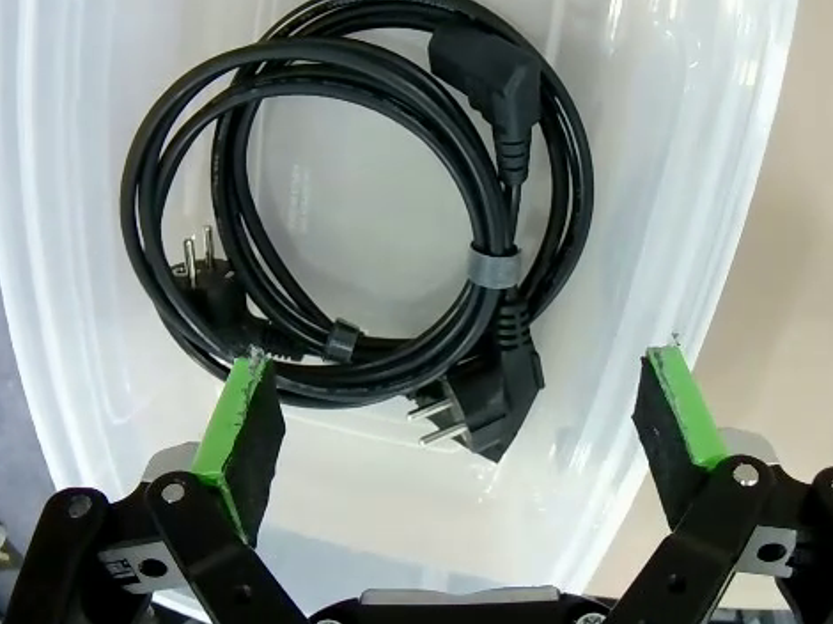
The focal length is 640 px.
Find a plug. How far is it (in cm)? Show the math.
Pixel: (474, 62)
Edges: (475, 109), (539, 68)
Span in the image = sqrt((539 - 475)^2 + (109 - 68)^2) = 76 px
Real span ≈ 2.5 cm
Distance = focal length * real span / span in the image = 640 * 2.5 / 76 = 21.1 cm
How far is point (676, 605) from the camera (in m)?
0.073
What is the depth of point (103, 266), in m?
0.227
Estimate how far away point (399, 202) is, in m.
0.264
